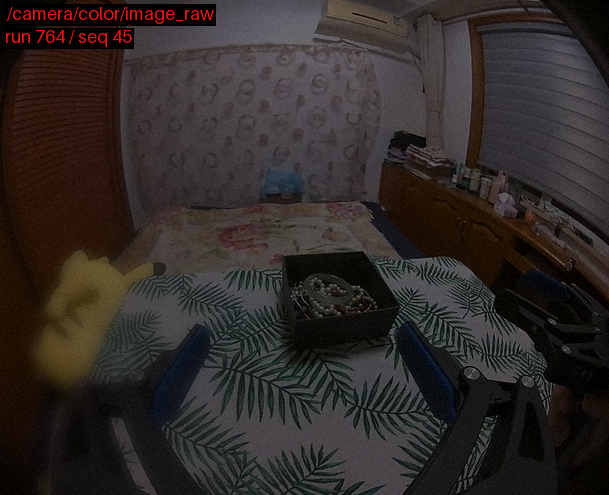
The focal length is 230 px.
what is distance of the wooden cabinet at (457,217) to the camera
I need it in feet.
4.2 feet
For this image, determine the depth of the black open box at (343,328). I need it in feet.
0.8 feet
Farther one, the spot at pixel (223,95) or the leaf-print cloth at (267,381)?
the spot at pixel (223,95)
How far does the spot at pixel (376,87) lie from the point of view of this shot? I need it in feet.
5.5 feet
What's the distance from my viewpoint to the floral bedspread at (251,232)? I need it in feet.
3.8 feet
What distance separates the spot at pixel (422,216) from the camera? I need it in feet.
5.4 feet
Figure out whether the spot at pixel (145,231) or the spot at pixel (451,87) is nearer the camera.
the spot at pixel (145,231)
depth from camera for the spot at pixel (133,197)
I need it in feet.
5.8 feet
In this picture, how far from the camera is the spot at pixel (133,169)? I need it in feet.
5.4 feet
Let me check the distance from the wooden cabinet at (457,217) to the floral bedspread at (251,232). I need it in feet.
4.2 feet
